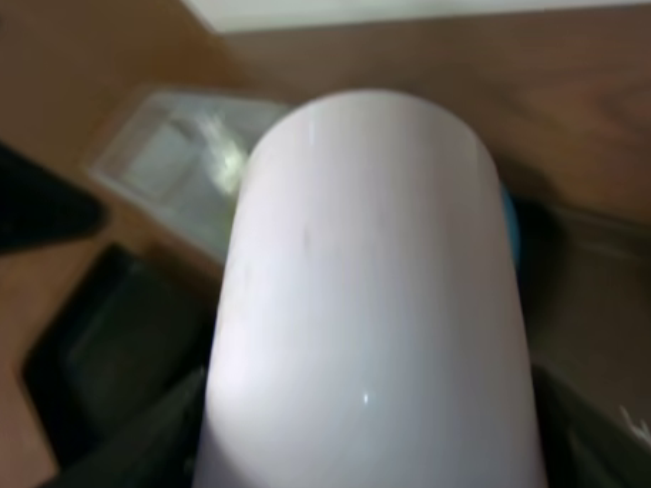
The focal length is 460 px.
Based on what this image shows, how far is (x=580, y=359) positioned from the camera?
9.95 inches

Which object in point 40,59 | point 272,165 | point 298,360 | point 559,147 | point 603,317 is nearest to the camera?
point 298,360

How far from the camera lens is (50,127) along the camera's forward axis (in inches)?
33.05

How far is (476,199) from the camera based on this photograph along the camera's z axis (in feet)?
0.294

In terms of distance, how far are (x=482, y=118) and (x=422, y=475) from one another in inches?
14.73

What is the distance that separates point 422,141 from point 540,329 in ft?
0.747

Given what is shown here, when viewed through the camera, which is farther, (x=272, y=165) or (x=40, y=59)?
(x=40, y=59)

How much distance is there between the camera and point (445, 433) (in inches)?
2.65

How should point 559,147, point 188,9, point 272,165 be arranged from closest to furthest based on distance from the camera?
1. point 272,165
2. point 559,147
3. point 188,9

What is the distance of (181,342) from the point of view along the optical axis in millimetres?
471

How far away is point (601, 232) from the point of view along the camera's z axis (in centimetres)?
27.5

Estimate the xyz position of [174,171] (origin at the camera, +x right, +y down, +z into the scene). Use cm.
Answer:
(-20.2, -9.8, 63.8)

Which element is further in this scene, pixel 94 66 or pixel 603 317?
pixel 94 66

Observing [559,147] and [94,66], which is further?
[94,66]

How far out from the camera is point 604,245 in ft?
0.896

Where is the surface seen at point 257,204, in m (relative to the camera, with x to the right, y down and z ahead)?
(-0.014, -0.008, 0.094)

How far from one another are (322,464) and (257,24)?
2.765 ft

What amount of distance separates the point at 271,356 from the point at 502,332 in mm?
40

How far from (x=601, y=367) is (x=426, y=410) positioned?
0.748ft

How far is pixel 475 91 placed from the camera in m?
0.410

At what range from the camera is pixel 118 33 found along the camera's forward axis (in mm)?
852

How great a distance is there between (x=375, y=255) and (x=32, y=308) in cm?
80.0

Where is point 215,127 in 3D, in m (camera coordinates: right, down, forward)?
(-0.119, -0.128, 0.512)
